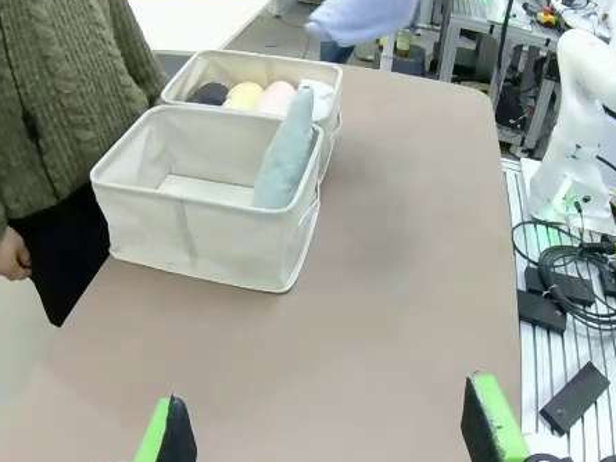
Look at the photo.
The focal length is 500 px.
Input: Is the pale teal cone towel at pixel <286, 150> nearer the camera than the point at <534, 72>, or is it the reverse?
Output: Of the pale teal cone towel at pixel <286, 150> and the point at <534, 72>, the lower depth value goes to the pale teal cone towel at pixel <286, 150>.
